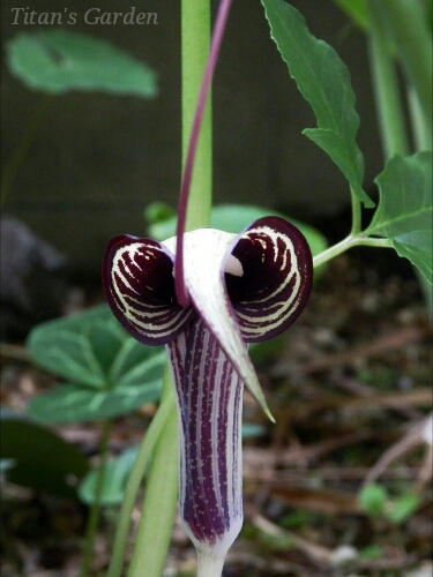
Side to side, the width of the green stem located at (x=348, y=246) is about 0.4 cm.
Judging from the image, the striped tube of flower is about 9.2 cm long.
The distance from the camera to the green stem located at (x=348, y=246) is 35.9 cm.
The range from the camera to the striped tube of flower is 31.7 cm.
As the crow flies, the striped tube of flower located at (x=210, y=349) to the green stem located at (x=348, y=246) is 6.7 cm.
